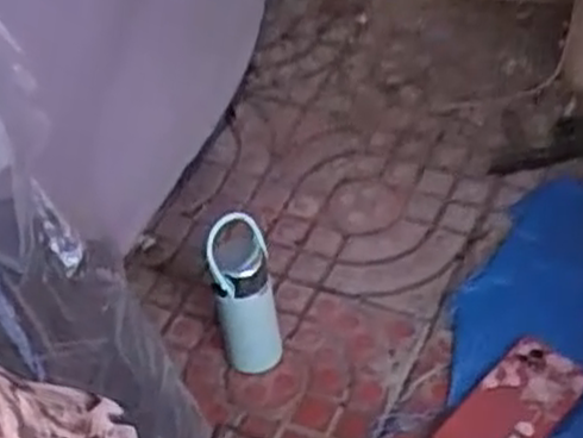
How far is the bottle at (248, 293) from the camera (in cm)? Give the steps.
Opposite edges: (229, 212), (256, 374)
True size ≈ 15.7 cm
Size in the image = √((256 − 229)² + (374 − 212)²) = 164 px
Focal length ≈ 920 px
Distance = focal length × true size ÷ size in the image = 920 × 15.7 ÷ 164 = 88.1 cm
